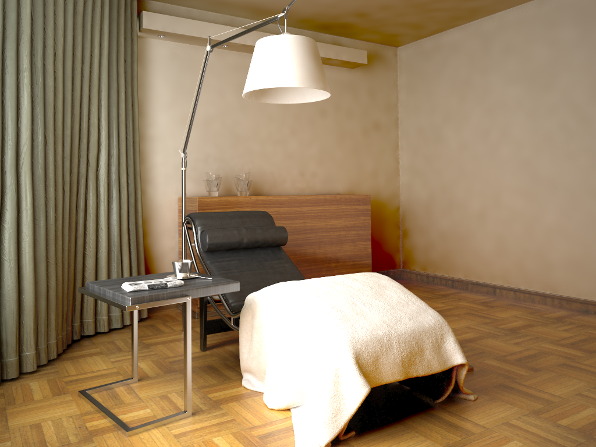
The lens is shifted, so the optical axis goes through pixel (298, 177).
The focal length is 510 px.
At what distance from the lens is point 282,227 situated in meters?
3.35

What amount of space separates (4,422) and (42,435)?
0.79 ft

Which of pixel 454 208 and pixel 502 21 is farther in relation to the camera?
pixel 454 208

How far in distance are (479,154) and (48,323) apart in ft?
12.0

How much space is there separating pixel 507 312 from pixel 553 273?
1.80 feet

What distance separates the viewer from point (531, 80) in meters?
4.23

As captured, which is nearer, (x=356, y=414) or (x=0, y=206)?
(x=356, y=414)

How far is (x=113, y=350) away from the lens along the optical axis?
3047 millimetres

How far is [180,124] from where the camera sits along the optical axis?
13.8ft

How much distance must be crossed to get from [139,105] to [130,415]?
253 cm

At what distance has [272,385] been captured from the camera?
221cm

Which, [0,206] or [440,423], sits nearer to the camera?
[440,423]

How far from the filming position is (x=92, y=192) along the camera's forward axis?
131 inches

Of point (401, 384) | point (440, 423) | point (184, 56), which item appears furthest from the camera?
point (184, 56)

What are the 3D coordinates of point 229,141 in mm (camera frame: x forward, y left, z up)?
(4450, 597, 307)

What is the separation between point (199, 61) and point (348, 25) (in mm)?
1449

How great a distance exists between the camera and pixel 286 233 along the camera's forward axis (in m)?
3.33

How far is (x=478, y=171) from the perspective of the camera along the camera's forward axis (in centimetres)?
466

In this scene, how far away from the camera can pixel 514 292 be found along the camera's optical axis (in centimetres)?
434

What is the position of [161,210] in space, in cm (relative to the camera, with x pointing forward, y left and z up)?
(411, 109, -27)

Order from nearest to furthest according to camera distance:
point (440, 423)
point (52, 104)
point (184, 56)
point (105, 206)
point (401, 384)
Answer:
point (440, 423), point (401, 384), point (52, 104), point (105, 206), point (184, 56)

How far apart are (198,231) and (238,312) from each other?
71cm

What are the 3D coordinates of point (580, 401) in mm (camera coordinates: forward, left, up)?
(2229, -1225, -972)
